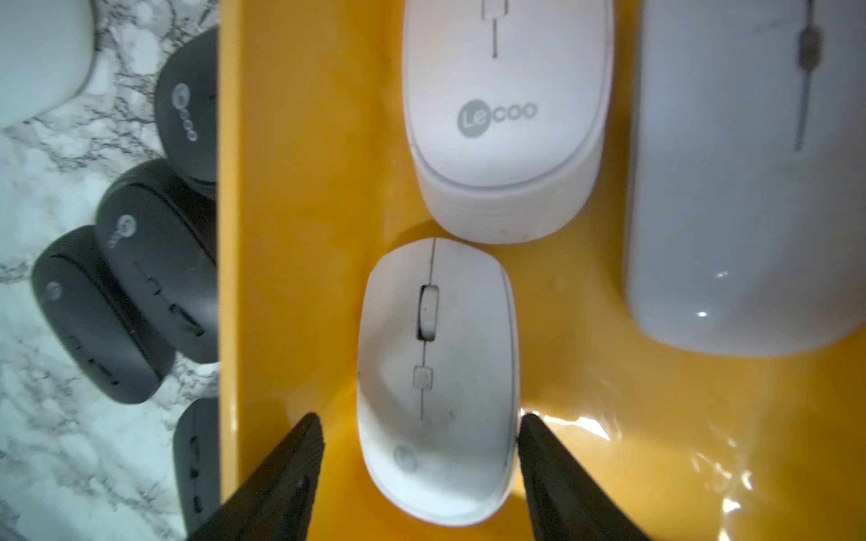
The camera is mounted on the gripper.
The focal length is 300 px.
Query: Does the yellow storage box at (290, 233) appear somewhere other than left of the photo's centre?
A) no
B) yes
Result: A
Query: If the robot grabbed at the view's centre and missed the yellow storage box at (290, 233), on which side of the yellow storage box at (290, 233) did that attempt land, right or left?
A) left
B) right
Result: B
